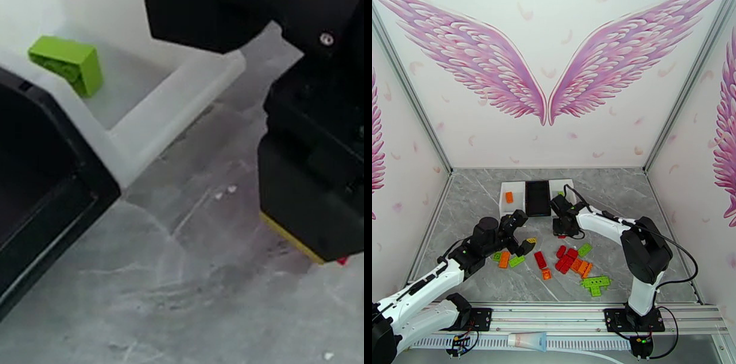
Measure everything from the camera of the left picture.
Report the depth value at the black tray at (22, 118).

I'd estimate 31 cm.

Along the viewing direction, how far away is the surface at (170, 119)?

Looks like 33 cm.

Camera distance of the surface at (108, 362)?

Somewhere near 28 cm.

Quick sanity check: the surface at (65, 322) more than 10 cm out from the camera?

Yes

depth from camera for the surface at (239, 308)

Approximately 29 cm.

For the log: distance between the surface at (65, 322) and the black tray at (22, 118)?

It's about 12 cm.

